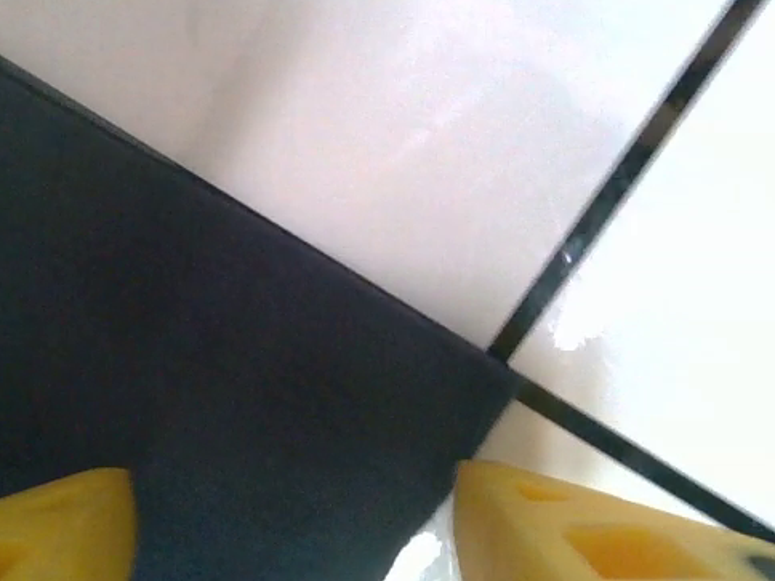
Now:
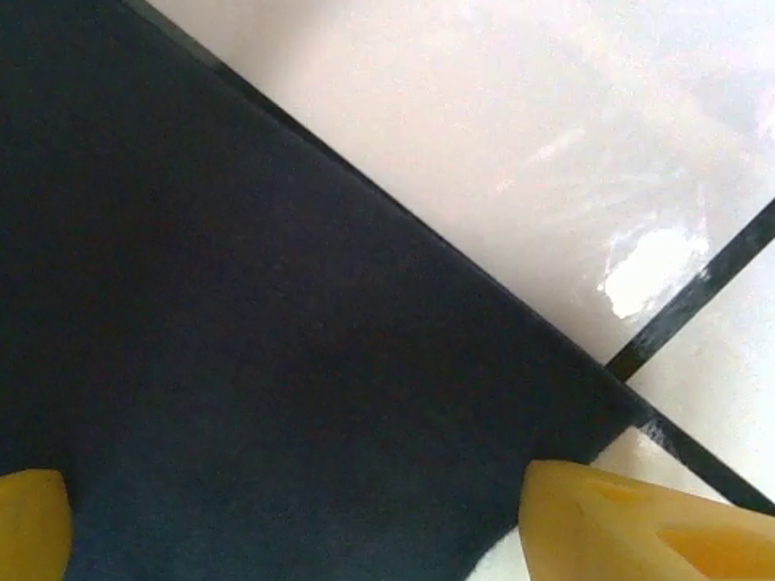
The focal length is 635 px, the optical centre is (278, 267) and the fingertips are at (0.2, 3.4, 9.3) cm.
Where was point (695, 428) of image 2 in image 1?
[568, 391]
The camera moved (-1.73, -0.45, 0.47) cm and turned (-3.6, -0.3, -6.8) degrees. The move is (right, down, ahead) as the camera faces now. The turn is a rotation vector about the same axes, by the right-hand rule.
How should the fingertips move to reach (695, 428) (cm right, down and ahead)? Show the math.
In image 1: (568, 391)
Lens distortion: small
Without the rotation = (568, 391) rotated by (3.6, 0.3, 6.8) degrees = (554, 384)
Parallax in x = 554 - 695 = -141 px
Pixels from centre = 554 - 278 = 276 px
Depth = (focal length * move right - pixels from centre * move ahead) / parallax = (635 * (-1.73) - 276 * 0.47) / (-141) = (-1098.55 - 129.72) / (-141) = -1228.27 / (-141) = 8.7 cm
Right of the camera = (x - centre x) * depth / focal length = (695 - 278) * 8.7 / 635 = 5.7 cm
Down from the camera = (y - centre y) * depth / focal length = (428 - 267) * 8.7 / 635 = 2.2 cm
From the fingertips = (right, down, depth) - fingertips = (5.7, 2.2, 8.7) - (0.2, 3.4, 9.3) = (5.5, -1.2, -0.6) cm
Between the fingers? no
